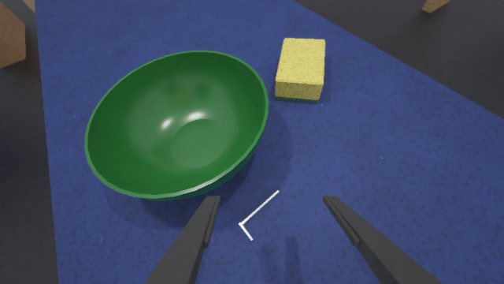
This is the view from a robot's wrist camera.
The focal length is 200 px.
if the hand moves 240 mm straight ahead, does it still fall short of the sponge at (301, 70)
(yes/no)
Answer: no
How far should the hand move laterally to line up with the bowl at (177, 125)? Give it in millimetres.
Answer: left by 115 mm
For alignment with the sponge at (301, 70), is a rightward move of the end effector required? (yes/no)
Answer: yes
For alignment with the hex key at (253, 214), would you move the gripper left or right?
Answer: left
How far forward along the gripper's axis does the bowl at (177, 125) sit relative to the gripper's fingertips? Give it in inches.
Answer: roughly 6.2 in
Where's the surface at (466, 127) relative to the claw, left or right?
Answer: right
